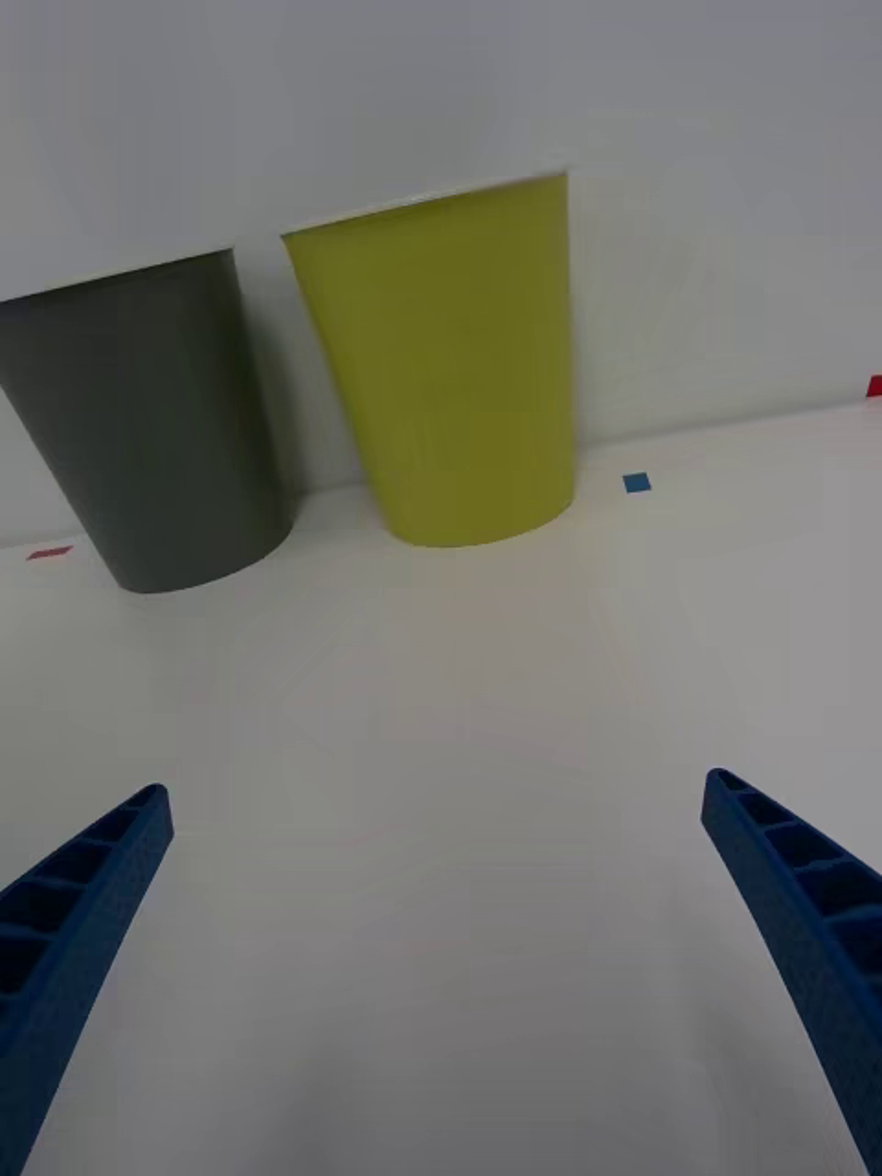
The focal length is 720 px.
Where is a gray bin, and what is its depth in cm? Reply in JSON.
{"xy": [155, 441], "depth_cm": 50.9}
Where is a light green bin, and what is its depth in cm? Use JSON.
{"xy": [460, 370], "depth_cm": 45.9}
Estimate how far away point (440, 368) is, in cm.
45.7
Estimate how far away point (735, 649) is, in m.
0.361
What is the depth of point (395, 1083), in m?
0.214
